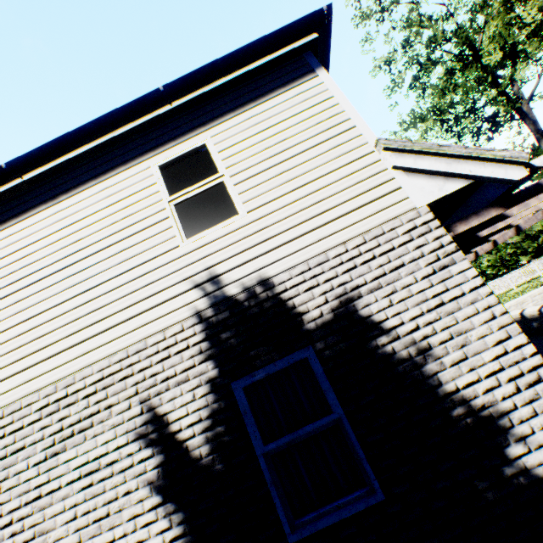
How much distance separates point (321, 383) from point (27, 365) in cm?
386

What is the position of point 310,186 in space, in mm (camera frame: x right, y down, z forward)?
(546, -1181, 3760)

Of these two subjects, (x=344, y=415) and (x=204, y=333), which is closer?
(x=344, y=415)

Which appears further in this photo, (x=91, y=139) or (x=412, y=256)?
(x=91, y=139)

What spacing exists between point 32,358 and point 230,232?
3130 millimetres

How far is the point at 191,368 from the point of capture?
3287mm

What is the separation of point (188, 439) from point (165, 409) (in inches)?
17.2

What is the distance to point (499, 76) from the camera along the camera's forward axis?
19.4 m

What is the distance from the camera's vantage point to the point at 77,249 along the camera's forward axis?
159 inches

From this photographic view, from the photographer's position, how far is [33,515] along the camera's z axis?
3.08 metres

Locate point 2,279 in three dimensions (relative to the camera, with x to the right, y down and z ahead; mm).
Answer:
(-4042, 121, 4074)

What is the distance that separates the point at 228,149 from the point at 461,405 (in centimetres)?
436

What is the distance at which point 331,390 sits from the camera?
9.78ft

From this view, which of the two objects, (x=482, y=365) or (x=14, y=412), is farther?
(x=14, y=412)

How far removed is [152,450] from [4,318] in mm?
2917

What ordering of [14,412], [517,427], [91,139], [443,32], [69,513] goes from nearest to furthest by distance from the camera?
[517,427] → [69,513] → [14,412] → [91,139] → [443,32]

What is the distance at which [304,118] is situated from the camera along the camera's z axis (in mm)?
4105

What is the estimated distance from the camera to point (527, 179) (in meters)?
3.42

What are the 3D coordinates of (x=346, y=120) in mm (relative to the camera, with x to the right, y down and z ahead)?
(1102, -2210, 3984)

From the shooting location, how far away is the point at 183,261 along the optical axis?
146 inches

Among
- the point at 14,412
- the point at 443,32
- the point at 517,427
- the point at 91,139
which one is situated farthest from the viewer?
the point at 443,32

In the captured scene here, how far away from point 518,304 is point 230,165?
46.6 ft

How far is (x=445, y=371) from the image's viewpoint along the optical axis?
289 cm
